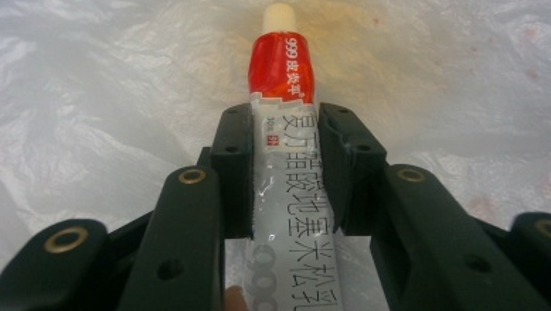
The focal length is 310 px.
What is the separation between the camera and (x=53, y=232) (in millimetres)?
57

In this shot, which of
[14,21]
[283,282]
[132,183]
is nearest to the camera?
[283,282]

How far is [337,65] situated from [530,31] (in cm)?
9.6

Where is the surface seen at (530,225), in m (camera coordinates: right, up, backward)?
(0.051, -0.014, -0.062)

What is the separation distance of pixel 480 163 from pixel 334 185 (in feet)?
0.222

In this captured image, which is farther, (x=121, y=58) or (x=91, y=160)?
(x=121, y=58)

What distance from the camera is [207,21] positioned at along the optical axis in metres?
0.142

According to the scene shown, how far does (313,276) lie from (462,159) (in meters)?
0.075

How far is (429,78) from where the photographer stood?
0.131 m

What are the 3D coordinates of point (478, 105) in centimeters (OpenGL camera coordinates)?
(8.3, 2.1, -12.6)

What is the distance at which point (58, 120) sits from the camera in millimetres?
112

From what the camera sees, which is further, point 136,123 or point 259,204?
point 136,123

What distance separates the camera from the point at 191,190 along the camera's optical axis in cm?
6.9

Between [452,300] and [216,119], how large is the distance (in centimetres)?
9.5

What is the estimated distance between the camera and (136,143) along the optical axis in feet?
0.364

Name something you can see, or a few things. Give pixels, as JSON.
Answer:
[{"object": "cream cap", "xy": [279, 19]}]

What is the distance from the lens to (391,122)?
120 millimetres

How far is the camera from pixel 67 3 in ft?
0.453
